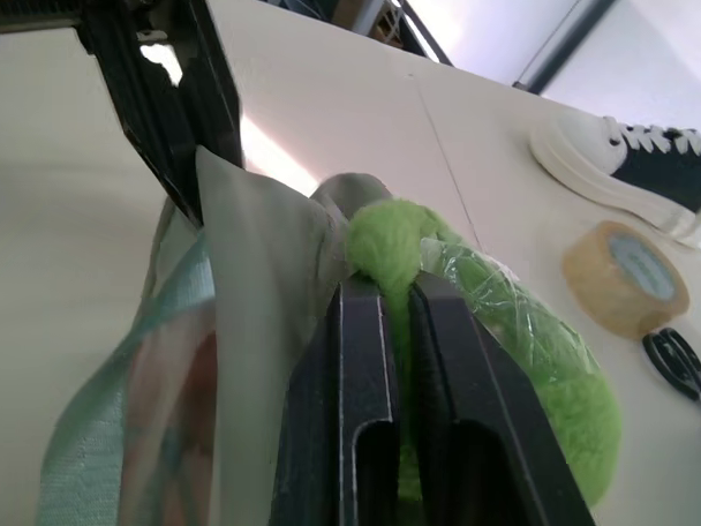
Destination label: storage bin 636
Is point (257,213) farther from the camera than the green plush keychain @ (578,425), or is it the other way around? Point (257,213)
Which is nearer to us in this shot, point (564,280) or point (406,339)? Point (406,339)
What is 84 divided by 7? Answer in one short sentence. 84 divided by 7 is 12.
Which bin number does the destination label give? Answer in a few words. Bin 636
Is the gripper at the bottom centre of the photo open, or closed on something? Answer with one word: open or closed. Closed
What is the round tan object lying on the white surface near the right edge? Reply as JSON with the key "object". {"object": "roll of tape"}
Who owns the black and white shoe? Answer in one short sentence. The photo can't show who owns the shoe.
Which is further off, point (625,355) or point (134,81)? Point (625,355)
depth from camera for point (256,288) 3.9 inches
